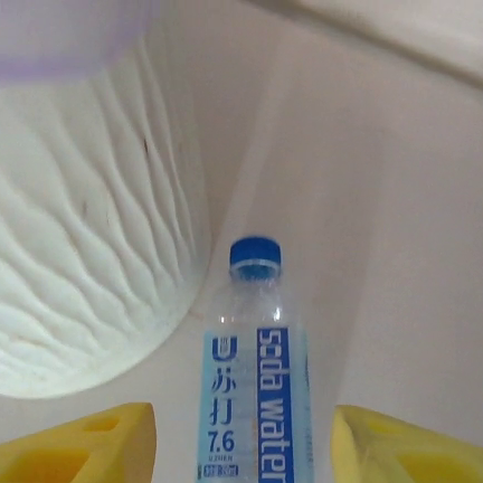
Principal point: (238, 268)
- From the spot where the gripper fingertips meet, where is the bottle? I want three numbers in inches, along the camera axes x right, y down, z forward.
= (0.3, 2.3, 4.0)
